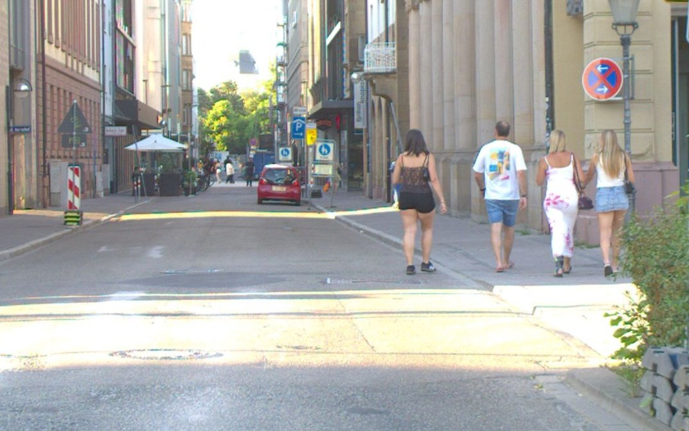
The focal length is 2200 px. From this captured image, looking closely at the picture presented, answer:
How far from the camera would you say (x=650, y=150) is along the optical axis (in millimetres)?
31316

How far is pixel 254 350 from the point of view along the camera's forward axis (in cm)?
1572

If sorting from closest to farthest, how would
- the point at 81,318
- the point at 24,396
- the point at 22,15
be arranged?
the point at 24,396 < the point at 81,318 < the point at 22,15

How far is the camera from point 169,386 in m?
13.7

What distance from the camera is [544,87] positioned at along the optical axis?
129ft

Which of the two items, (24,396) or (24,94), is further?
(24,94)

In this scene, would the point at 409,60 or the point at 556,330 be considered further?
the point at 409,60

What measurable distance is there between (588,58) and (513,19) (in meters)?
9.61

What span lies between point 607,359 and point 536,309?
437 cm

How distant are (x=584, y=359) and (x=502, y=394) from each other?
7.42ft

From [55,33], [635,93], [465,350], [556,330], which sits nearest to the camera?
[465,350]

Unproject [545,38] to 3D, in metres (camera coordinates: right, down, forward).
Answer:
(3.56, -3.11, 39.16)

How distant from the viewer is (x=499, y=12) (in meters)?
45.3

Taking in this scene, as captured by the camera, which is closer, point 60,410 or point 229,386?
point 60,410

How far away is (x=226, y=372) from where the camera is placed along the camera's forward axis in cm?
1440

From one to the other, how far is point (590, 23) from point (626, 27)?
398cm

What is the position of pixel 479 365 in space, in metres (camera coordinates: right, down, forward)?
(0.93, 1.02, 15.27)

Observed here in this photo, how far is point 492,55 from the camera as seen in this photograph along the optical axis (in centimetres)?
4943

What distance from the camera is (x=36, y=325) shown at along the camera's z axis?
18542 millimetres

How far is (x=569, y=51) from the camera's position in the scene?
117 feet

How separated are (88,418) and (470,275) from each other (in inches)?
531

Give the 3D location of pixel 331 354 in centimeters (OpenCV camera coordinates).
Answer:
(-9, 98, 1567)

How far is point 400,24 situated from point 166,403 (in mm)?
65178
